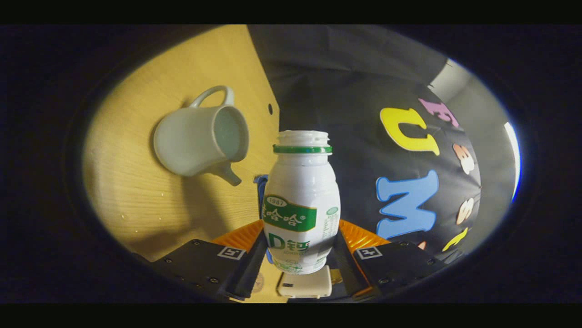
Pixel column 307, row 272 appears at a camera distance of 10.6 cm.
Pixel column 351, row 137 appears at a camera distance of 49.9 cm.
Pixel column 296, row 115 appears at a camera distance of 55.1 cm.
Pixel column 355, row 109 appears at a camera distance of 48.8 cm.
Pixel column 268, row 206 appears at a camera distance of 9.5 cm.
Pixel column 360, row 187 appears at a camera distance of 46.7 cm.
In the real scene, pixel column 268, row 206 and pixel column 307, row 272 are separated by 9.7 cm, point to point.
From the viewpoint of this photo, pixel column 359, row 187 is 46.8 cm away.
